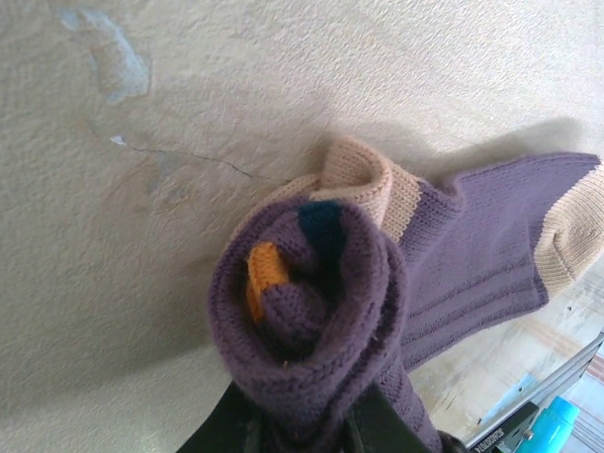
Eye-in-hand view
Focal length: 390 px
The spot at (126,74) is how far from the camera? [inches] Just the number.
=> 2.4
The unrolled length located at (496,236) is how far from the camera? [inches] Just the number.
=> 6.3
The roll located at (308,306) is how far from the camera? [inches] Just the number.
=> 2.9
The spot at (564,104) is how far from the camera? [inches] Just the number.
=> 6.2
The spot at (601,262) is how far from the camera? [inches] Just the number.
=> 12.7
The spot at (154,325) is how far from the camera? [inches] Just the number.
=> 3.4
